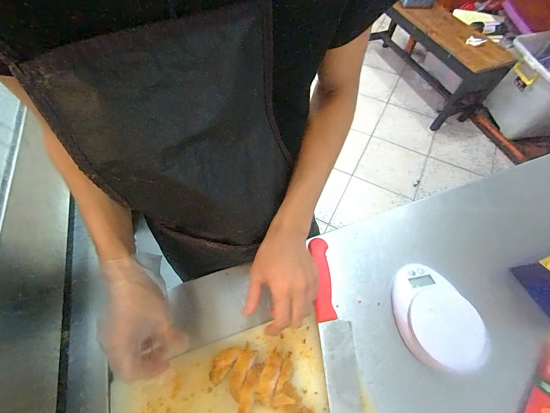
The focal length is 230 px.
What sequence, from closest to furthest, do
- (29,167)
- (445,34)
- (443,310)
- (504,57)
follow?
(443,310), (29,167), (504,57), (445,34)

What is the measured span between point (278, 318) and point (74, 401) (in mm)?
333

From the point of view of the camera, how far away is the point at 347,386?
328 millimetres

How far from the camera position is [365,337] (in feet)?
1.199

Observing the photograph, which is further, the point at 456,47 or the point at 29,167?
the point at 456,47

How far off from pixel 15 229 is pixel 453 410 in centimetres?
67.8

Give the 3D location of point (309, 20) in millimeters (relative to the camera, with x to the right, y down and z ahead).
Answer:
(37, -200, 250)

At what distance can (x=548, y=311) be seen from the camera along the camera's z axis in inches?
15.37

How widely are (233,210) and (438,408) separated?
0.407 meters

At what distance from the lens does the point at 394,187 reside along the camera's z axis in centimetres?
152.7

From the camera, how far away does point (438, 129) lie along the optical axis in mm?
1661

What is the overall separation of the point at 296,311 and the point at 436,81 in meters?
2.270

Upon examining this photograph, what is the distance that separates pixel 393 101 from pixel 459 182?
913 millimetres

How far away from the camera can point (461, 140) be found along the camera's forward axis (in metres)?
1.560

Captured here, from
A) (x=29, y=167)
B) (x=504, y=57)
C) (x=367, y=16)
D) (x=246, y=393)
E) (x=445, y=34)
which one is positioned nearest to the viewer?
(x=367, y=16)

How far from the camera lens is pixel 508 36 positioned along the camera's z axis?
4.992 ft

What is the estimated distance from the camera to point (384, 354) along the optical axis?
356 millimetres

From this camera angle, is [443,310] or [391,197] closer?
[443,310]

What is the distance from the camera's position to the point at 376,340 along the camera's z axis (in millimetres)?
365

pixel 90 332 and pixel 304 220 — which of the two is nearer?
pixel 304 220

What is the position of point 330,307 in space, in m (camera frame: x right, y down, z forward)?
(0.087, 0.158, 0.364)

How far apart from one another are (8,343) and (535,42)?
247.2 centimetres

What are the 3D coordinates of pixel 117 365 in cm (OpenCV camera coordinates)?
(-18.4, 18.5, 27.0)
